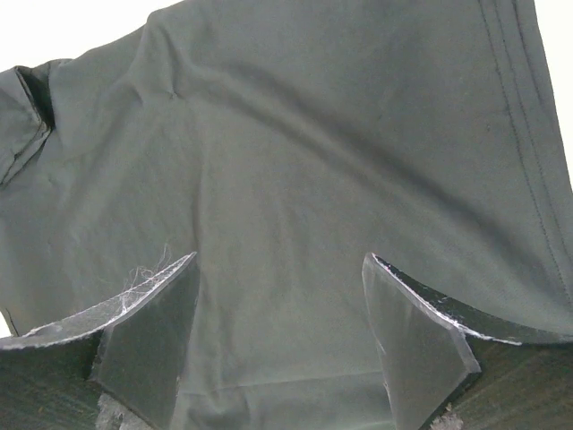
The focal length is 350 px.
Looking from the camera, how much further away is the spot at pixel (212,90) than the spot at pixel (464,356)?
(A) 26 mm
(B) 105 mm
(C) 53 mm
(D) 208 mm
(D)
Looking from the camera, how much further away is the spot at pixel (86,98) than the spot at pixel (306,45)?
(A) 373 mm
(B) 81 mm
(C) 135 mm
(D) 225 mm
(B)
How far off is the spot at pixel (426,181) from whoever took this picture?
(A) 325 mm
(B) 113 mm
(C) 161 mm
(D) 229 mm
(D)
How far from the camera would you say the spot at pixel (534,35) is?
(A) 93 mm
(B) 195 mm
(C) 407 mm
(B)
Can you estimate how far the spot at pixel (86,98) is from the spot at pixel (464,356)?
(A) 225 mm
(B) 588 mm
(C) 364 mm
(C)
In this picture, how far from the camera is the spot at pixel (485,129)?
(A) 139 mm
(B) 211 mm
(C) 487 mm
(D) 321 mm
(B)
